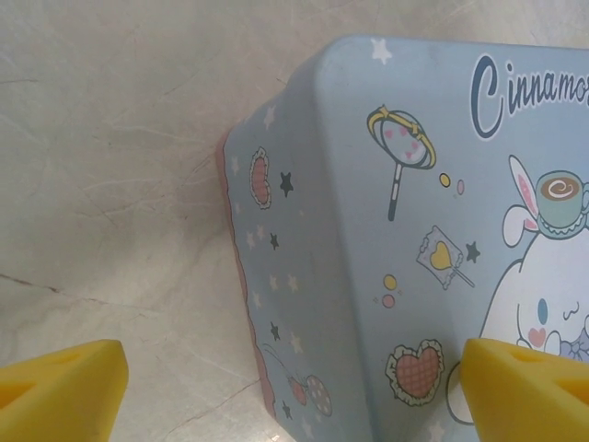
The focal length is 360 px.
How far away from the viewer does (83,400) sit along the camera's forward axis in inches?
2.99

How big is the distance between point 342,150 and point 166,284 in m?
0.086

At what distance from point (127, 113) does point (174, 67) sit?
2.5cm

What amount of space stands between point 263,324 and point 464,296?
0.217ft

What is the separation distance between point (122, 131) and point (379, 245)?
0.096 meters

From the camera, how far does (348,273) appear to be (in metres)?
0.075

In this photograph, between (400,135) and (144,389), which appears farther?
(144,389)

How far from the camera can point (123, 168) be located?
4.85 inches

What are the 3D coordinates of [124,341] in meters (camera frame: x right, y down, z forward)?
(-0.056, 0.040, 0.122)

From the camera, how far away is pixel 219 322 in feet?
0.452

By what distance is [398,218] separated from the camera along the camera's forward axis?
80 mm

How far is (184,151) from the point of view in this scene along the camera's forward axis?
13.3 centimetres

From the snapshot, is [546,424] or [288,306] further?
[288,306]

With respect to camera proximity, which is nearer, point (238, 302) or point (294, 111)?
point (294, 111)

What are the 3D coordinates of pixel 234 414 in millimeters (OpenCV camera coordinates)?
(-21, 75, 139)

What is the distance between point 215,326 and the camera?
0.449ft

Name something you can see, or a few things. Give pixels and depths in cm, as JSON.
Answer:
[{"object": "blue tin", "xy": [368, 230], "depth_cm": 7.6}]

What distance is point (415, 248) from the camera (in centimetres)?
8.3
